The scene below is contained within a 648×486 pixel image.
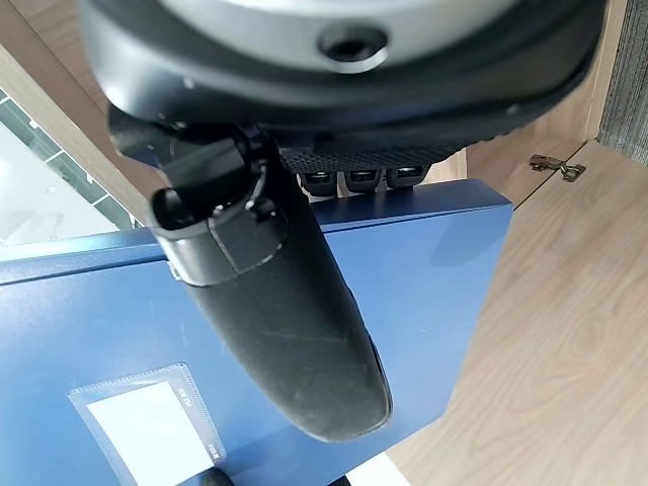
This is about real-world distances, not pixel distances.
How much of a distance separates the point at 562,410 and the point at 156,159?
2.025 feet

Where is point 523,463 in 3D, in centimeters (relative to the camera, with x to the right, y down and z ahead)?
(29.4, 30.7, 44.3)

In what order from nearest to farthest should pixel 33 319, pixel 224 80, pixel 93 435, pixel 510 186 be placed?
pixel 224 80
pixel 33 319
pixel 93 435
pixel 510 186

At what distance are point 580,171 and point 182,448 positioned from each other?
2.663 feet

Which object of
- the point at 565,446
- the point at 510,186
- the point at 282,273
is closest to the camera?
the point at 282,273

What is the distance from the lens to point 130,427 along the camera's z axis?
184 mm

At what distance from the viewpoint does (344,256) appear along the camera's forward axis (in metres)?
0.14

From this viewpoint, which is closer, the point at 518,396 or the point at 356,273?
the point at 356,273

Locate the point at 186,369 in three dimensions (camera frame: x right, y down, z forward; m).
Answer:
(-0.076, 0.065, 0.170)

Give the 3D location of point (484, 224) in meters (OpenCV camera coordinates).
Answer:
(0.084, -0.015, 0.159)

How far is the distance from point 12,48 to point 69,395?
203 mm

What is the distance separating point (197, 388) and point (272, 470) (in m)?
0.12

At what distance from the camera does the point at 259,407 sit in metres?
0.20

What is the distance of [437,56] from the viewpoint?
0.05 meters

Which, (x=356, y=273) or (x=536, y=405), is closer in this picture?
(x=356, y=273)

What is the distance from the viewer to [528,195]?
2.077ft

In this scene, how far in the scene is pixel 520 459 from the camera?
445 millimetres

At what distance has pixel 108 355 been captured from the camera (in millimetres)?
149

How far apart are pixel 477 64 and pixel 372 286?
11.7cm

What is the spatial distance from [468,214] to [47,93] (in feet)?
0.88

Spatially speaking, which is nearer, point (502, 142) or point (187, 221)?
point (187, 221)

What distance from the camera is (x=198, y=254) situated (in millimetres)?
63

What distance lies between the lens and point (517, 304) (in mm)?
537
